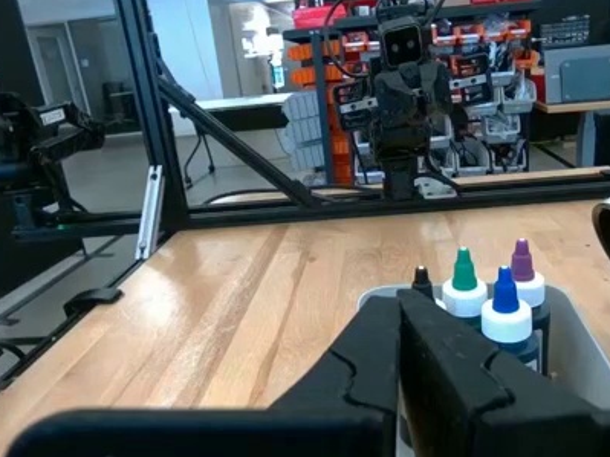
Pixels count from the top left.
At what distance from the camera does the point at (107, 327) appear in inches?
Estimated at 20.7in.
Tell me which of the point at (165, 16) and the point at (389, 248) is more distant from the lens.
The point at (165, 16), I'd say.
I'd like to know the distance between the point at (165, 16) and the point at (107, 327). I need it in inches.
About 181.3in, straight-line.
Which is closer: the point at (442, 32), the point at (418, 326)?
The point at (418, 326) is in front.
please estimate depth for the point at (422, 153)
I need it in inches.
28.5in.
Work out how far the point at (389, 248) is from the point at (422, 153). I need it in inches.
Estimated: 7.2in.
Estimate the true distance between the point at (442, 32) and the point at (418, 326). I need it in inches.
Roughly 88.0in.
